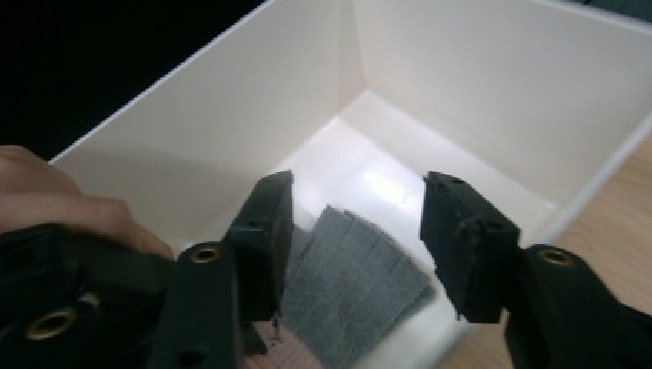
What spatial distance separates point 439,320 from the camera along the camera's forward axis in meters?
0.231

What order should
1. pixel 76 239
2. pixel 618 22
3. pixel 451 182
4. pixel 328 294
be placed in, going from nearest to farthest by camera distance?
1. pixel 451 182
2. pixel 76 239
3. pixel 618 22
4. pixel 328 294

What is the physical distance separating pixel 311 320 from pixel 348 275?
4.1 cm

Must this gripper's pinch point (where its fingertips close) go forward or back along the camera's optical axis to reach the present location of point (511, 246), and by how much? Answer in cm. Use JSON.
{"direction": "back", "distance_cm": 4.1}

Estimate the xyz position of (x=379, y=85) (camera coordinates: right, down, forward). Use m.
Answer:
(0.052, -0.096, 0.324)

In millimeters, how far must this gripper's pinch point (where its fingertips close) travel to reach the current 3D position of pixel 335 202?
180

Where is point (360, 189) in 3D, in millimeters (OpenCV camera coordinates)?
(31, 5, 293)

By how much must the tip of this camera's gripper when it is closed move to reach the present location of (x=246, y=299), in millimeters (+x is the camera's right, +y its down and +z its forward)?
(-27, 20, -35)

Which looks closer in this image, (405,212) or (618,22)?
(618,22)

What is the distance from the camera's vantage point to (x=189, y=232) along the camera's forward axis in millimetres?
297

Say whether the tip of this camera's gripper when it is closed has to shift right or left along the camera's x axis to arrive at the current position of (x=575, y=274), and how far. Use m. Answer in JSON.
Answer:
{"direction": "right", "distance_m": 0.040}

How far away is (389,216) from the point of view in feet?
0.906

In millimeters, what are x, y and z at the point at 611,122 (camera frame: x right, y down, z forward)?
(152, -33, 176)

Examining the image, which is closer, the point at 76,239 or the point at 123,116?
the point at 76,239

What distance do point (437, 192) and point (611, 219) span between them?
23.1 centimetres

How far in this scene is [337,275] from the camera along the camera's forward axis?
0.825ft

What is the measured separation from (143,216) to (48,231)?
6.14 inches

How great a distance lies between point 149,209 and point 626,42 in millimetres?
301

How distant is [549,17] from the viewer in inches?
6.41

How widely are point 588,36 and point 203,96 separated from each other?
22.2 centimetres

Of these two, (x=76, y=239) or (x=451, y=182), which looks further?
(x=76, y=239)

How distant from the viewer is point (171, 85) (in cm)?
21.4

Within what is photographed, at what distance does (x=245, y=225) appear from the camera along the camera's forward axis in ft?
0.243

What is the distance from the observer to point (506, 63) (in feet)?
0.656

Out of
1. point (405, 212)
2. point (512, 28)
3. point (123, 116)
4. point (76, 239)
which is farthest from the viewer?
point (405, 212)

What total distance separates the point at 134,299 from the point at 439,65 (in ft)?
0.770

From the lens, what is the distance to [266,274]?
2.96 inches
